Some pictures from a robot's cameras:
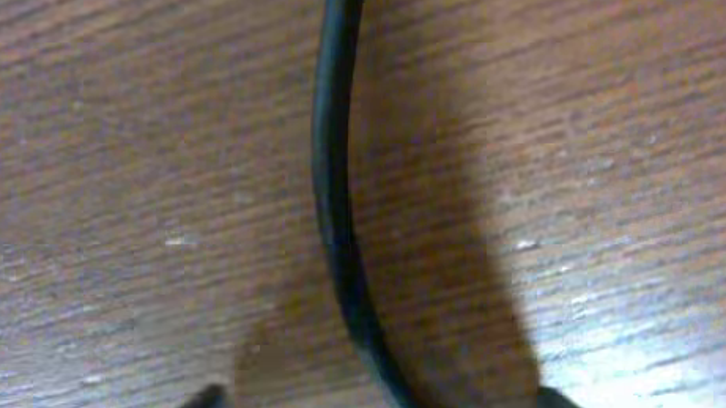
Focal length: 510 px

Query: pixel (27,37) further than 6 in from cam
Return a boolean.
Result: False
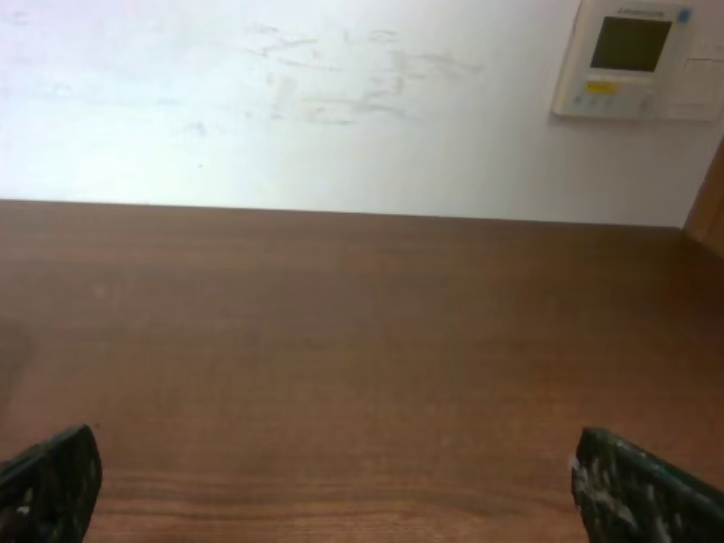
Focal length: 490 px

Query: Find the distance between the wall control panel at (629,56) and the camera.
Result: 22.4 in
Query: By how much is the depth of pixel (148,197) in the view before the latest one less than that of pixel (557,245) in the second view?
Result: 20.5 in
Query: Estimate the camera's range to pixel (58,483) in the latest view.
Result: 3.1 in
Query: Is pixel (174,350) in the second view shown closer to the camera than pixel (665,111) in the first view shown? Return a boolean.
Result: False
